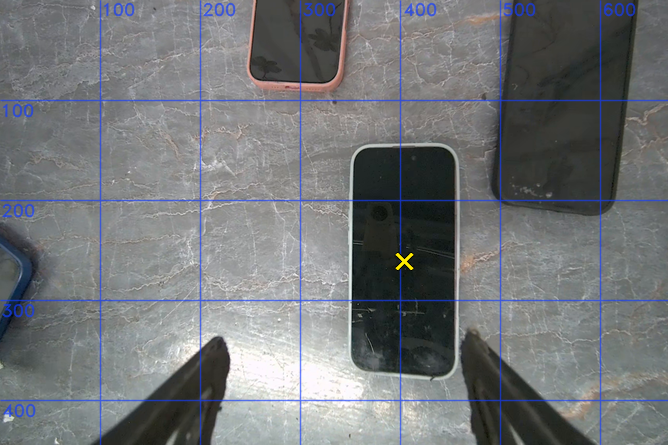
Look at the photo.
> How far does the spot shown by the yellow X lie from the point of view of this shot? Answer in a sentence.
In camera coordinates, the spot shown by the yellow X has a depth of 184 millimeters.
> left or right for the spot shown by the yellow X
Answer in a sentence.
Relative to my fingers, the spot shown by the yellow X is on my right.
